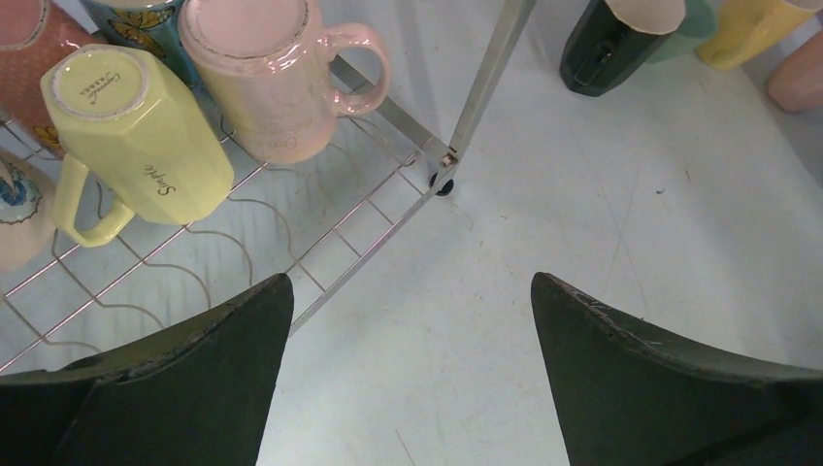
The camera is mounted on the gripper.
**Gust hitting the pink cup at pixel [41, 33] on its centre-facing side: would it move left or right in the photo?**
Left.

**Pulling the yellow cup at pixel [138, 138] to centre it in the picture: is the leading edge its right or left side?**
Right.

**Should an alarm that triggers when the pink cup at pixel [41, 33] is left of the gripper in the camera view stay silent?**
No.

